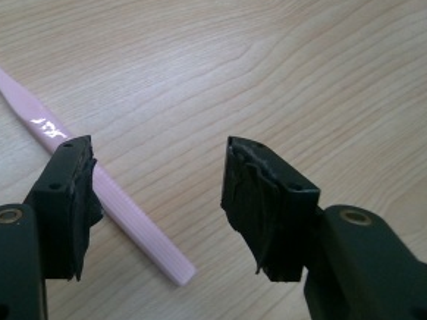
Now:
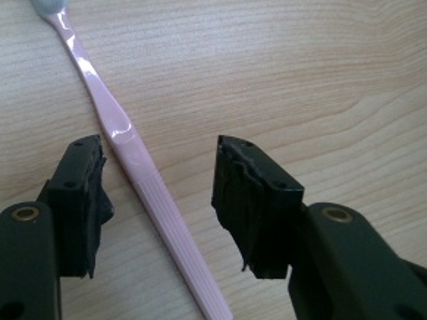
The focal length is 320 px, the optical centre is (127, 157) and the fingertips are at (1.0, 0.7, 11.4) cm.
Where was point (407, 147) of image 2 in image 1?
[312, 75]
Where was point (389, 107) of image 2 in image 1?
[281, 46]
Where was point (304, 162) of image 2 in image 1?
[220, 106]
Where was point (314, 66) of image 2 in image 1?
[199, 26]
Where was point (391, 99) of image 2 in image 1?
[279, 38]
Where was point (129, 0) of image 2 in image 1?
[17, 7]
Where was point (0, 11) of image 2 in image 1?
out of view
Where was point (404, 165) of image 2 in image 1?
[316, 91]
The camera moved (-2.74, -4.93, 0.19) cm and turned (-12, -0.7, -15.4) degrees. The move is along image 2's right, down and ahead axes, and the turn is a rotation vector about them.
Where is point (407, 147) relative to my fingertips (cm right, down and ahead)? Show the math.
In image 1: (312, 75)
Lens distortion: small
Without the rotation = (312, 75) rotated by (12, 0.7, 15.4) degrees = (355, 57)
Shift in y = 57 - 147 = -90 px
Pixels from centre = 57 - 157 = -100 px
Depth = (focal length * move down - pixels from centre * move ahead) / shift = (320 * (-4.93) - (-100) * 0.19) / (-90) = (-1577.6 - (-19)) / (-90) = -1558.6 / (-90) = 17.3 cm
Right of the camera ≈ 15.3 cm
Down from the camera ≈ -0.5 cm
Offset = (right, down, depth) - fingertips = (15.3, -0.5, 17.3) - (1.0, 0.7, 11.4) = (14.3, -1.2, 5.9) cm
Would closing now pinch that exact spot? no
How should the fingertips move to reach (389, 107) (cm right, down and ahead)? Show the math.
In image 1: (281, 46)
Lens distortion: small
Without the rotation = (281, 46) rotated by (12, 0.7, 15.4) degrees = (335, 16)
Shift in y = 16 - 107 = -91 px
Pixels from centre = 16 - 157 = -141 px
Depth = (focal length * move down - pixels from centre * move ahead) / shift = (320 * (-4.93) - (-141) * 0.19) / (-91) = (-1577.6 - (-26.79)) / (-91) = -1550.81 / (-91) = 17.0 cm
Right of the camera ≈ 14.1 cm
Down from the camera ≈ -2.7 cm
Offset = (right, down, depth) - fingertips = (14.1, -2.7, 17.0) - (1.0, 0.7, 11.4) = (13.1, -3.4, 5.6) cm
Would closing now pinch that exact spot? no
